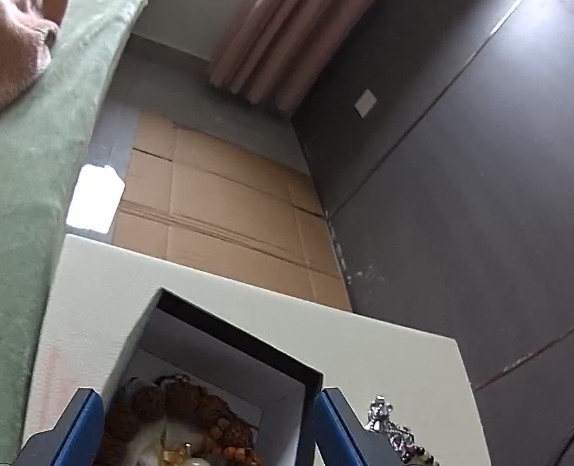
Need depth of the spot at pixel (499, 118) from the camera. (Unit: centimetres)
Approximately 85.9 centimetres.
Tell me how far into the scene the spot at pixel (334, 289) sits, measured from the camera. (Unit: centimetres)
Depth: 112.7 centimetres.
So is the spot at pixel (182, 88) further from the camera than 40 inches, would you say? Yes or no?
yes
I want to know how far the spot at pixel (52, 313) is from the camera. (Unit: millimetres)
About 193 millimetres.
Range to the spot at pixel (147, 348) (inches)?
About 8.2 inches.
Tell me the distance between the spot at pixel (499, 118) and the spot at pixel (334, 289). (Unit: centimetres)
Around 65.7 centimetres, point to point.
